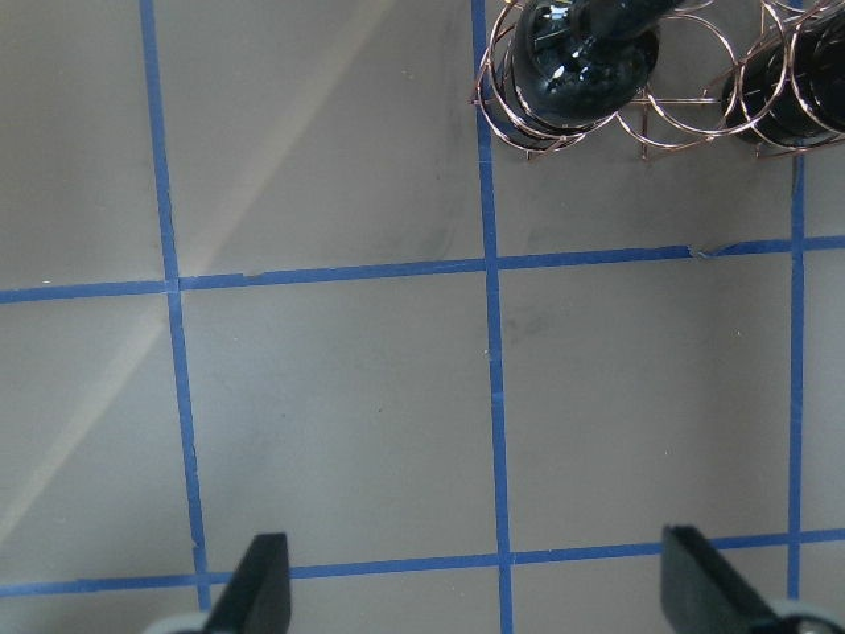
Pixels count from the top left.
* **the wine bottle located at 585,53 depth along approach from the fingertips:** 13.5 centimetres
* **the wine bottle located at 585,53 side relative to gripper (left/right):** Right
